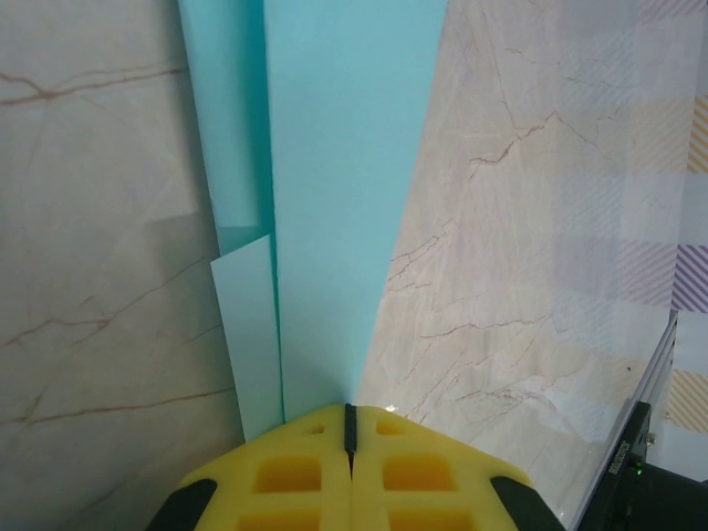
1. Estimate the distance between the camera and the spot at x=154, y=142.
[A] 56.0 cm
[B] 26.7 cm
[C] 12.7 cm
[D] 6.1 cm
[D]
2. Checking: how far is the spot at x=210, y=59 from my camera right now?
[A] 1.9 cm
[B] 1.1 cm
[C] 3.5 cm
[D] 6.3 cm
[D]
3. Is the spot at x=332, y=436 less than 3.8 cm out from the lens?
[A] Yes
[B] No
[B]
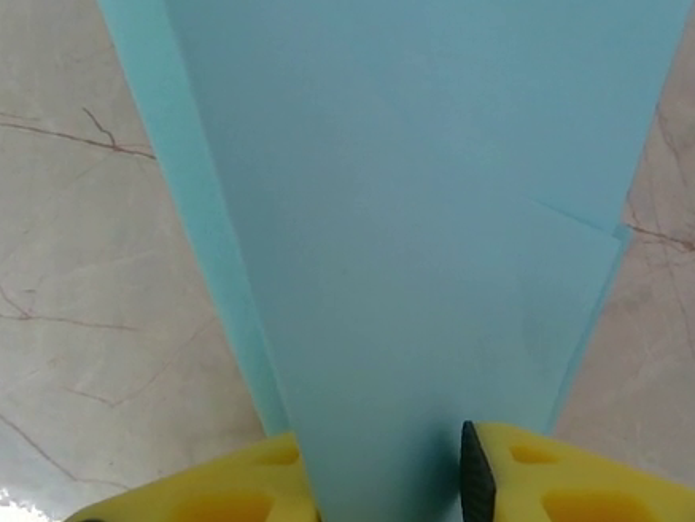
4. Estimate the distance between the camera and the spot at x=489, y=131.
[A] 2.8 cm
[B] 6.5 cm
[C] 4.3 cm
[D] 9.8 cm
[D]
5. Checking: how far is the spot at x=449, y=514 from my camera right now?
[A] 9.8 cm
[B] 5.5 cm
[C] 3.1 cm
[A]
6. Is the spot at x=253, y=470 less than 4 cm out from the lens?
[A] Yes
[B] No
[B]
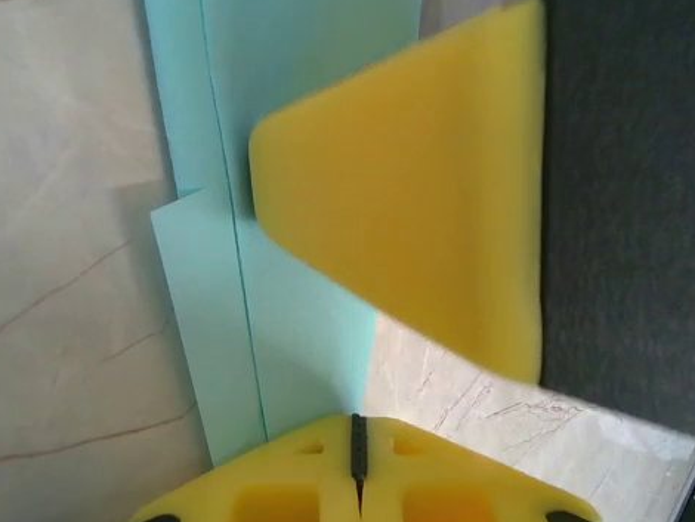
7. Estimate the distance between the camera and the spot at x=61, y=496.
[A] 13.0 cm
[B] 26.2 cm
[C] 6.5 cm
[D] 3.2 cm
[C]
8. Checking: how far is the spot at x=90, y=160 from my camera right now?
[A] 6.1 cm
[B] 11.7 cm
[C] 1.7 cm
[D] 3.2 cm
[A]
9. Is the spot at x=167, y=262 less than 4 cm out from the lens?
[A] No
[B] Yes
[A]
